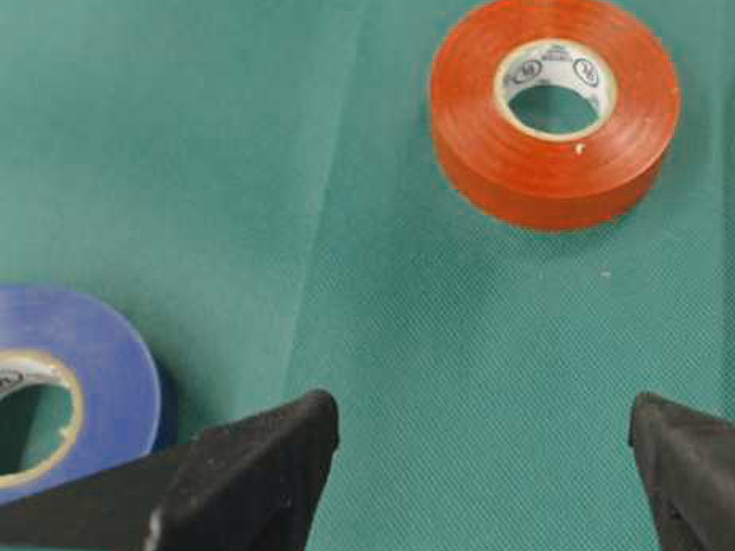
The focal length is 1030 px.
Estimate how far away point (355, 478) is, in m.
0.274
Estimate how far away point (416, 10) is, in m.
0.335
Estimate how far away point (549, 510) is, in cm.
27.4
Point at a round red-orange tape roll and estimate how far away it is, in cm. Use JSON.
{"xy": [532, 177], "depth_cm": 29.2}
